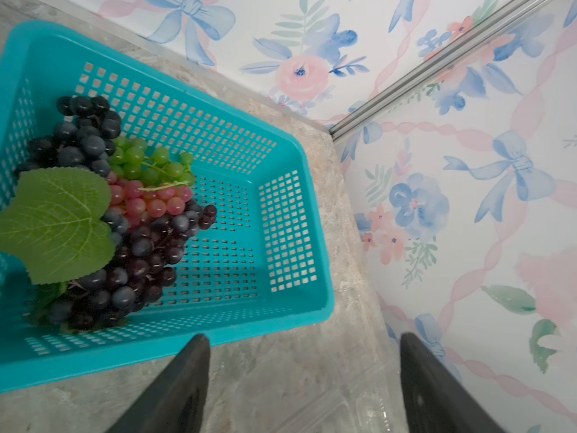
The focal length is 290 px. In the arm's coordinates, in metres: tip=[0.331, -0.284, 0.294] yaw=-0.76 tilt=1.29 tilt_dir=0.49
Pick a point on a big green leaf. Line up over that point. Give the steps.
Big green leaf: pixel (49, 222)
Spot straight below the gripper: (68, 396)
Error right in the image ≈ -0.074 m
Error up in the image ≈ 0.081 m
Image right, in the arm's axes = (cos(yaw), sin(yaw)) = (cos(-0.76), sin(-0.76)) = (0.725, -0.689)
Image up, in the arm's axes = (-sin(yaw), cos(yaw)) = (0.689, 0.725)
Move = error right * image right + error up * image up = -0.074 * (0.725, -0.689) + 0.081 * (0.689, 0.725) = (0.002, 0.110) m
Goal = tip + move = (0.331, -0.284) + (0.002, 0.110) = (0.333, -0.174) m
Length of the move = sqrt(0.002^2 + 0.110^2) = 0.110 m
Lined up before the move (within 0.02 m)? 0.110 >= 0.02, so no
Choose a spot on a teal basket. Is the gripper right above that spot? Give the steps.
Teal basket: pixel (279, 209)
Spot straight below the gripper: (68, 396)
Error right in the image ≈ 0.173 m
Error up in the image ≈ 0.236 m
Image right, in the arm's axes = (cos(yaw), sin(yaw)) = (cos(-0.76), sin(-0.76)) = (0.725, -0.689)
Image up, in the arm's axes = (-sin(yaw), cos(yaw)) = (0.689, 0.725)
Move = error right * image right + error up * image up = 0.173 * (0.725, -0.689) + 0.236 * (0.689, 0.725) = (0.288, 0.052) m
Goal = tip + move = (0.331, -0.284) + (0.288, 0.052) = (0.619, -0.232) m
Length of the move = sqrt(0.288^2 + 0.052^2) = 0.293 m
Lined up (within 0.02 m)? 0.293 >= 0.02, so no
